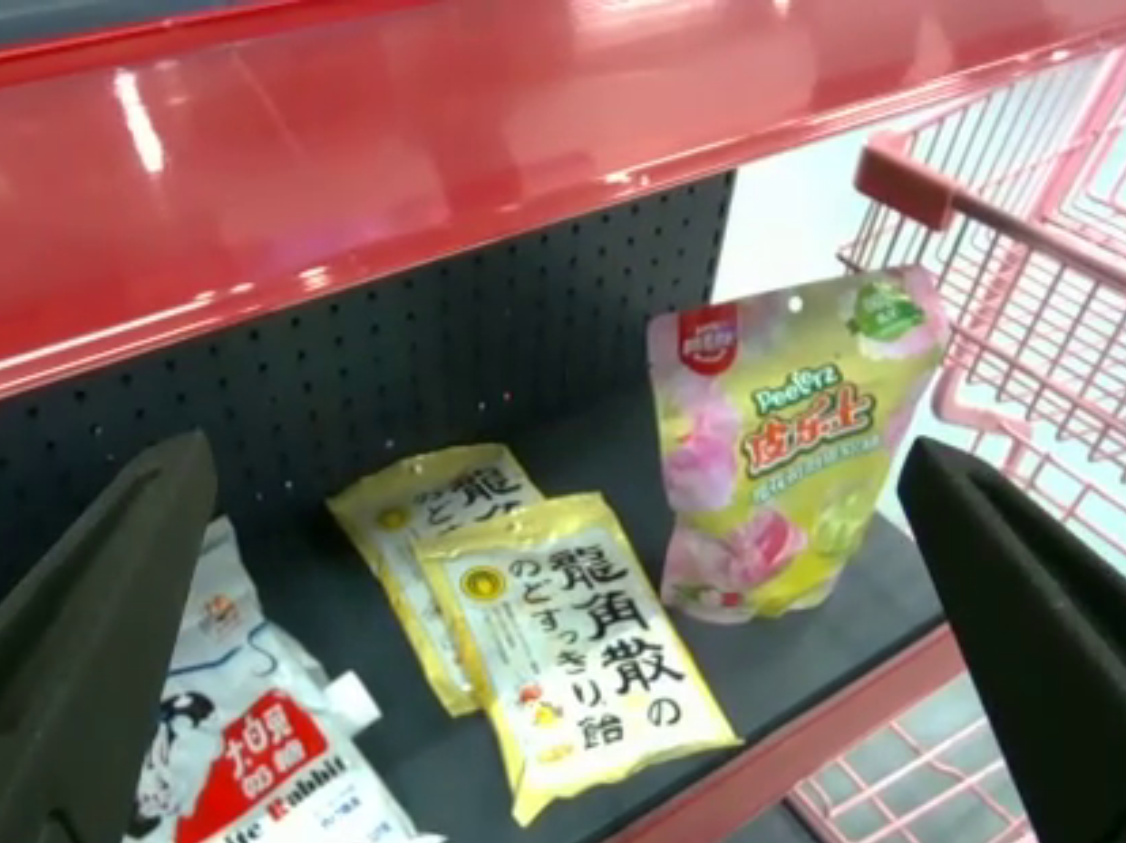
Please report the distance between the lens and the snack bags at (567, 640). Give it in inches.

Approximately 20.4 inches

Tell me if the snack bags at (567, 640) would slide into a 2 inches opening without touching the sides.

No

